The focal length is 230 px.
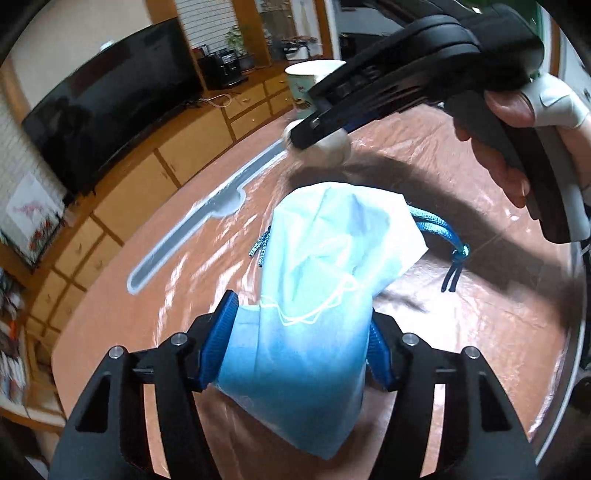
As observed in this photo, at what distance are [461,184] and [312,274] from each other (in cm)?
20.9

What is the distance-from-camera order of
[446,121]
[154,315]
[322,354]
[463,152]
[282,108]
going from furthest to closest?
[282,108] > [446,121] > [463,152] > [154,315] > [322,354]

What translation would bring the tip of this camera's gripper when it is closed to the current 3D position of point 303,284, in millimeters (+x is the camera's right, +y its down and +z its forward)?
(4, -17, -37)

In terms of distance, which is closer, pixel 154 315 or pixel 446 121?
pixel 154 315

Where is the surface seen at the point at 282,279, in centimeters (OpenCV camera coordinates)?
(-0.5, 1.6, 9.4)

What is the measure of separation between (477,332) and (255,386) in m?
0.152

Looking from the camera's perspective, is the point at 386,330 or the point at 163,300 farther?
the point at 163,300

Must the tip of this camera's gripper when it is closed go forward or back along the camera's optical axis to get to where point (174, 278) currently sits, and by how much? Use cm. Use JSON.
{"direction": "forward", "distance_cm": 5.1}

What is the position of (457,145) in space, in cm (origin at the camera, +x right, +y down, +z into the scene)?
(21.9, -12.9, 22.6)

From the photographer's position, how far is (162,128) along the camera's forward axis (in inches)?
51.24

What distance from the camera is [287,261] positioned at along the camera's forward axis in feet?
0.328

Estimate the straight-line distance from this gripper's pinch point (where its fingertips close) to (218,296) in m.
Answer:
0.069

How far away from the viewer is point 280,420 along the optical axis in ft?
0.245

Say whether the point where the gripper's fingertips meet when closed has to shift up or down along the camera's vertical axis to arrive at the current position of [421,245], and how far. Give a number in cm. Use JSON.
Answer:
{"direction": "up", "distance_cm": 3.3}

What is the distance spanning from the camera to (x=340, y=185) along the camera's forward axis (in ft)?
0.425

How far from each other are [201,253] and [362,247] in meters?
0.146

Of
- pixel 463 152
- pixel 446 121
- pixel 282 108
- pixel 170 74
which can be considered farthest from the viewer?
pixel 282 108

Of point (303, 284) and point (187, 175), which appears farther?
point (187, 175)

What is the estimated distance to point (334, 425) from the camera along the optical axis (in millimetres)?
72

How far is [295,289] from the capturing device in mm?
92

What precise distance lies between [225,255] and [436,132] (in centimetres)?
31.5

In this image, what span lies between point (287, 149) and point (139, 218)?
153.0 cm

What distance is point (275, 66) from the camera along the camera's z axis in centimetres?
174.4

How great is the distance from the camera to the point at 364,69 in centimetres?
7.4

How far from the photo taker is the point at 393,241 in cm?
9.9

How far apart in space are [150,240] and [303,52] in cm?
239.8

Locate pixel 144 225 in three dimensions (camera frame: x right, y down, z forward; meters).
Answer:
(-0.181, -0.020, 0.232)
